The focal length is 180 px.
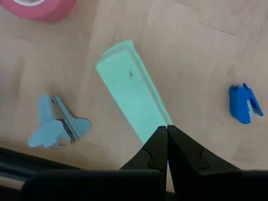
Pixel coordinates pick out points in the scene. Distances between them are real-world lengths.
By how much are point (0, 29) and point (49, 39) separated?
4.7 centimetres

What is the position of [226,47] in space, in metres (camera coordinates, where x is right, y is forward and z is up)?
(0.091, 0.169, 0.052)

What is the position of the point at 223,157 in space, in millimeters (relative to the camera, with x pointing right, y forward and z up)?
(107, 205, -68)

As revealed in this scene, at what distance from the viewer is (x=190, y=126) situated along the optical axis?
196mm

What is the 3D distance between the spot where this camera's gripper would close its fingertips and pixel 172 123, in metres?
0.092

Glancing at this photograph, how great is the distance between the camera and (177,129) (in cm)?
9.7

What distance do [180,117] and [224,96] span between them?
0.167 ft

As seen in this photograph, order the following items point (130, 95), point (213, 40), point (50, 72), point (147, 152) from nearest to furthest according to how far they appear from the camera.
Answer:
point (147, 152) < point (130, 95) < point (213, 40) < point (50, 72)

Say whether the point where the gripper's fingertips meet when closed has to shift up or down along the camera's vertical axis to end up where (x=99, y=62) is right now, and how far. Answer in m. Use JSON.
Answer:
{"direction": "up", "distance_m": 0.047}

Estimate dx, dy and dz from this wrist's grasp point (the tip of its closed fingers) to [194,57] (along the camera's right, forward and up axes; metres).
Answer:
(0.040, 0.067, 0.062)

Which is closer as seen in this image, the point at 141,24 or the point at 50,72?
the point at 141,24

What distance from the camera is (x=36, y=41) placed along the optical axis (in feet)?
0.607

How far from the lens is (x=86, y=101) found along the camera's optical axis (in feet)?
0.654

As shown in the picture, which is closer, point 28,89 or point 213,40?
point 213,40

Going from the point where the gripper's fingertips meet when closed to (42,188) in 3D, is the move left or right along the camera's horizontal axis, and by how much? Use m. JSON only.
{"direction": "left", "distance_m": 0.038}

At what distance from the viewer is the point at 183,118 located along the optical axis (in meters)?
0.194

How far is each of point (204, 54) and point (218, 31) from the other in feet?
0.081

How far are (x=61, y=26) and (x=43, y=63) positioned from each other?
0.042 metres

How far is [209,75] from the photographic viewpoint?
7.03 inches

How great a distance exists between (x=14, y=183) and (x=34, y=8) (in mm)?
197

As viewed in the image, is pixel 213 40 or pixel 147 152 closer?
pixel 147 152

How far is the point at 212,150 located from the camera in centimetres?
20.4

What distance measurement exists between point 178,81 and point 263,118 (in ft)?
0.342

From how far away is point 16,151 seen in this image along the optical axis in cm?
22.5

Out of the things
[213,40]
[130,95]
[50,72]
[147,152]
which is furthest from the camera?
[50,72]

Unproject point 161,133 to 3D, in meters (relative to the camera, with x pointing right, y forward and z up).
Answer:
(0.014, 0.090, -0.016)

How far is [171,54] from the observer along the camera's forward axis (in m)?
0.176
